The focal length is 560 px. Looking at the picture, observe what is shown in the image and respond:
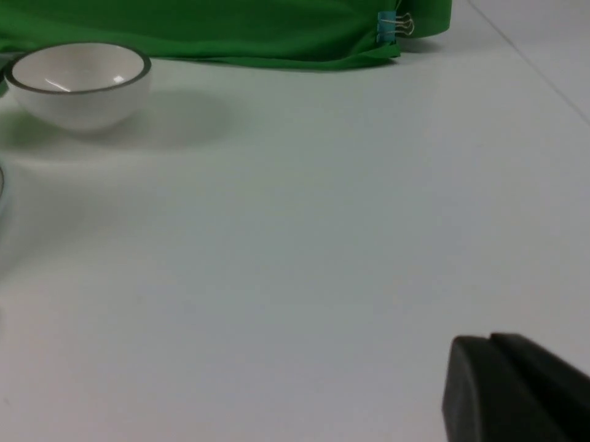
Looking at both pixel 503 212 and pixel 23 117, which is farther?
pixel 23 117

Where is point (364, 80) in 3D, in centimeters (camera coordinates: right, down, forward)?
(7.5, -15.2, 60.8)

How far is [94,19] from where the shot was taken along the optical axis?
604 mm

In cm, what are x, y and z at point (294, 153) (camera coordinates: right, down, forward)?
(0.0, -5.8, 47.4)

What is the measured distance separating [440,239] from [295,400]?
168mm

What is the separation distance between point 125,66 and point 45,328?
0.271 meters

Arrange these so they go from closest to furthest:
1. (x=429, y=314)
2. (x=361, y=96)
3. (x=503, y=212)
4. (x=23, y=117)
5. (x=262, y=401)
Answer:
(x=262, y=401), (x=429, y=314), (x=503, y=212), (x=23, y=117), (x=361, y=96)

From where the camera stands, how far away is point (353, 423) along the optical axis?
0.267m

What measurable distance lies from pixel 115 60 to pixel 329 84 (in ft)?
0.714

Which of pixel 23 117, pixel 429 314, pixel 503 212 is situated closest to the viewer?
pixel 429 314

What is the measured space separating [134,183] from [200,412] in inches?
8.34

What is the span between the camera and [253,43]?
623 millimetres

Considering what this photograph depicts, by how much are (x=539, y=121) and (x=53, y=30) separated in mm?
511

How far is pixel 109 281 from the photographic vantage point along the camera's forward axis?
33.8 cm

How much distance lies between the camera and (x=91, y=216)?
15.30 inches

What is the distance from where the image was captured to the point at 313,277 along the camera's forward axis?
0.349 meters

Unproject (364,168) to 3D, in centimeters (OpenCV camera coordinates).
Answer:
(5.7, -4.3, 45.9)

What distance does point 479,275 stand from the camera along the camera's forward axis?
1.178 ft

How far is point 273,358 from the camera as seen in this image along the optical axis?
296 millimetres

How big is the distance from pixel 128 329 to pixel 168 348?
2.7 cm

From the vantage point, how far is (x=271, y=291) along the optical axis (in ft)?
1.108

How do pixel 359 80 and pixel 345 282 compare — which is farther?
pixel 359 80

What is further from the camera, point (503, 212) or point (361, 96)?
point (361, 96)
